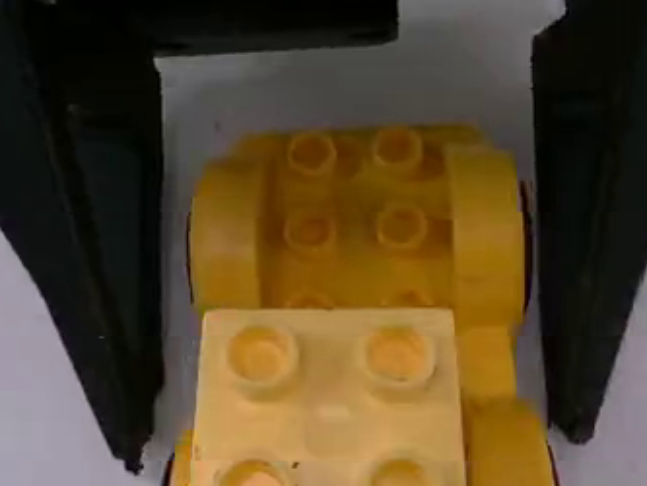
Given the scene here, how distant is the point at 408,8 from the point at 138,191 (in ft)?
0.278

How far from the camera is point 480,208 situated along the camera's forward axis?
124 millimetres

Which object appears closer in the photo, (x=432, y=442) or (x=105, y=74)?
(x=432, y=442)

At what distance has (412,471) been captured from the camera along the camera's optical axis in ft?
0.285

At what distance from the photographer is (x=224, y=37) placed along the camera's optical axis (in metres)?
0.147

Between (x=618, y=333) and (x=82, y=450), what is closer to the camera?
(x=618, y=333)

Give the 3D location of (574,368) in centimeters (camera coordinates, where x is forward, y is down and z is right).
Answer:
(12.5, 2.1, 4.2)

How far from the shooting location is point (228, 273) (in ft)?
0.422

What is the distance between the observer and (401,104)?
17.6cm

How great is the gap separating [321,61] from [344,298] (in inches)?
2.92

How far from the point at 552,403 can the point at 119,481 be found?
0.270 ft

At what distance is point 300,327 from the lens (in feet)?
0.318

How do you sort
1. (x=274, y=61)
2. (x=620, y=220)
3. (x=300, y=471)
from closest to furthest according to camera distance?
(x=300, y=471) < (x=620, y=220) < (x=274, y=61)

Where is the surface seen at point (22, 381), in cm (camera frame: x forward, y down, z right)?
(15.4, 2.8, -6.1)

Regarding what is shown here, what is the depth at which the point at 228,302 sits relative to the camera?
13.0cm

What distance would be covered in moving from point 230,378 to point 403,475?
0.024m

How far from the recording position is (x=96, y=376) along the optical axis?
4.97 inches

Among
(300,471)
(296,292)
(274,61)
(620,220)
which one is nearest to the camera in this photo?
(300,471)

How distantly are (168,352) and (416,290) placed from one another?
2.16 inches

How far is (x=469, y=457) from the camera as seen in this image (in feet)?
0.347

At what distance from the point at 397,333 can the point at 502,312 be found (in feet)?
0.118

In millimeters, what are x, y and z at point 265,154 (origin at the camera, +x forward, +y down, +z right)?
(140, -16, -11)

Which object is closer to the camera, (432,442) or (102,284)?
(432,442)
